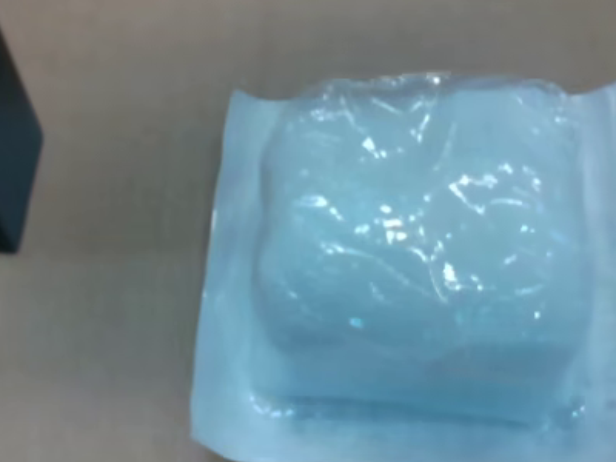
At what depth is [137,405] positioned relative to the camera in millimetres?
167

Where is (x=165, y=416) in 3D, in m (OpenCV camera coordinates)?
(-0.025, 0.032, 0.166)

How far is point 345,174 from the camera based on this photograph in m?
0.15

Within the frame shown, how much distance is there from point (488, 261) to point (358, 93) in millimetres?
39

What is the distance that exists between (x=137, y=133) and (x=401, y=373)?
0.261 ft

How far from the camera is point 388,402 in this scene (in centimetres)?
15.8

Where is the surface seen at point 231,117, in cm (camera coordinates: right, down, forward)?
(-1.5, -2.2, 18.6)

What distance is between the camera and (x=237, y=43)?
7.97 inches

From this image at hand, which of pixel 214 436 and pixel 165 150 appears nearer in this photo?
pixel 214 436

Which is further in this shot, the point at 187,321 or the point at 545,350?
the point at 187,321

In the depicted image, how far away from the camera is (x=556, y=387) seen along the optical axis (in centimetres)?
15.1

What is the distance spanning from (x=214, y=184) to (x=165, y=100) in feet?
0.08

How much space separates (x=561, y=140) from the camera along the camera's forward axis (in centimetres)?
15.4

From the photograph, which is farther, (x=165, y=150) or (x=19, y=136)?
(x=165, y=150)

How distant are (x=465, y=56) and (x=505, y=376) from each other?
76 mm

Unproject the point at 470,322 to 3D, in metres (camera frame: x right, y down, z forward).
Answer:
(0.024, 0.014, 0.141)

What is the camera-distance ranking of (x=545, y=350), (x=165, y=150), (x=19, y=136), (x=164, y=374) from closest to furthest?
(x=19, y=136), (x=545, y=350), (x=164, y=374), (x=165, y=150)

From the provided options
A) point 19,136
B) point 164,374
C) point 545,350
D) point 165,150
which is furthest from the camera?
point 165,150

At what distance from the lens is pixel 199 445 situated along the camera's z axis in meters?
0.16

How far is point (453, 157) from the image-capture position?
0.15m

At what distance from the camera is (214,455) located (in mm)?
162

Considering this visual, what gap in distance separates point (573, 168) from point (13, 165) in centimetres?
8.7

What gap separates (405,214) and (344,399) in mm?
36
